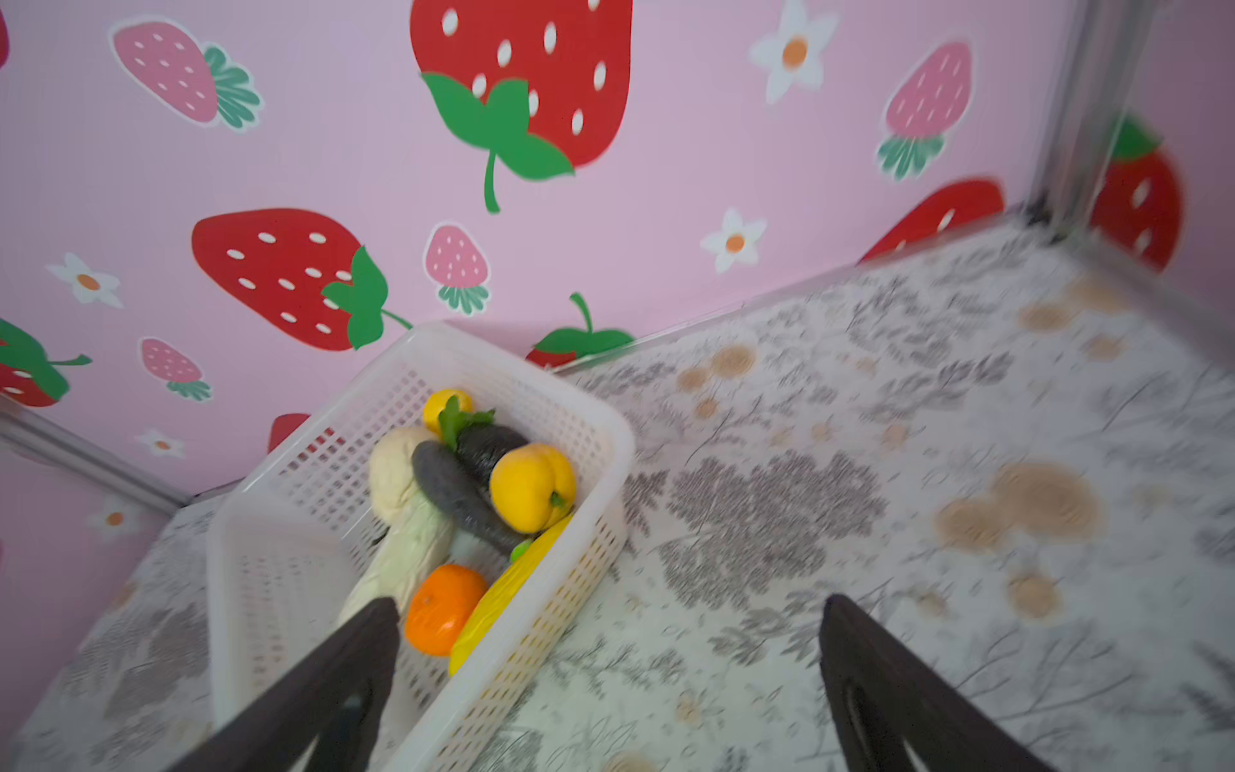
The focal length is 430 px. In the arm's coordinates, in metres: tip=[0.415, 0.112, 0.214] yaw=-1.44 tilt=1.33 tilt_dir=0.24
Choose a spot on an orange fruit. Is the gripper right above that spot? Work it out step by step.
Orange fruit: pixel (452, 590)
Where the gripper would land: below the image
Offset right in the image ≈ -0.185 m
Offset up in the image ≈ 0.099 m
Image right, in the arm's axes = (cos(yaw), sin(yaw)) = (cos(-1.44), sin(-1.44)) = (0.130, -0.991)
Image up, in the arm's axes = (-sin(yaw), cos(yaw)) = (0.991, 0.130)
Move = offset right × image right + offset up × image up = -0.185 × (0.130, -0.991) + 0.099 × (0.991, 0.130) = (0.074, 0.196) m
New position = tip + move = (0.415, 0.112) + (0.074, 0.196) = (0.489, 0.308) m
Distance to move = √(0.074² + 0.196²) = 0.210 m
Lined up (within 0.02 m)? 0.210 ≥ 0.02, so no
